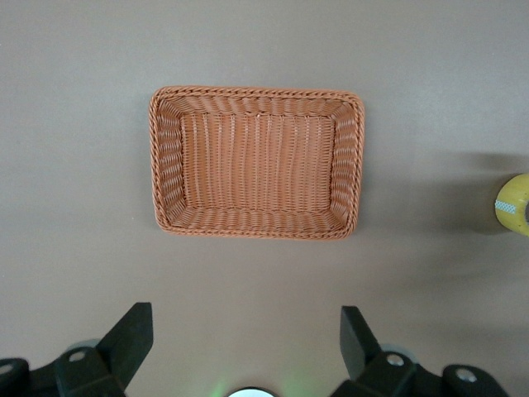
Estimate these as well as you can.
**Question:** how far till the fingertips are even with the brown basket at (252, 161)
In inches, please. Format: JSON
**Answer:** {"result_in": 16.8}

